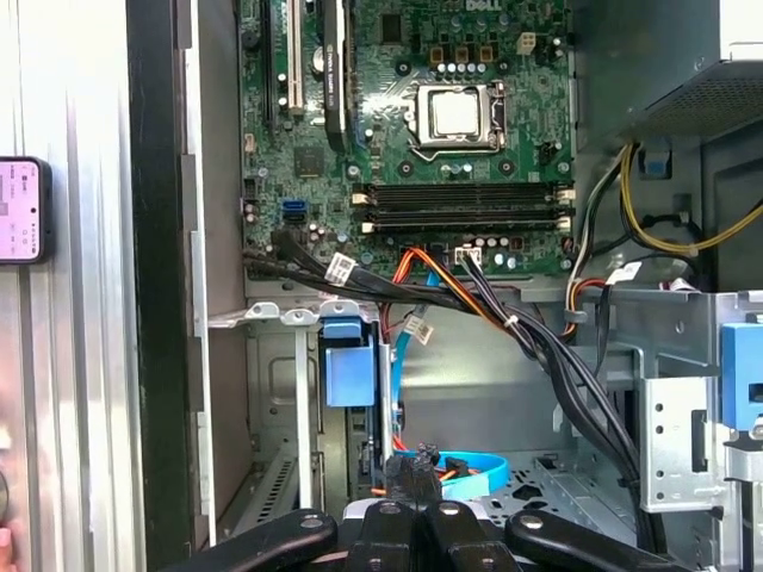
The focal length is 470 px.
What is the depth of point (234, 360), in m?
0.327
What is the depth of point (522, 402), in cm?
37.5
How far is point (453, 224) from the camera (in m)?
0.333
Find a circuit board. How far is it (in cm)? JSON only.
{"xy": [446, 64], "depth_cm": 35.0}
